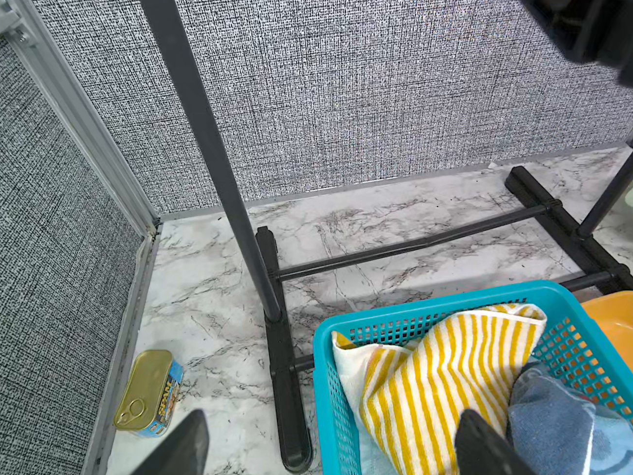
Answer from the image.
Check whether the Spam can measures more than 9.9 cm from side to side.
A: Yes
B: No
B: No
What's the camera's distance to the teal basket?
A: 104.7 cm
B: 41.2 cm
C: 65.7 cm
B: 41.2 cm
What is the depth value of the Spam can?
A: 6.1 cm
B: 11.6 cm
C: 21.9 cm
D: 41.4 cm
D: 41.4 cm
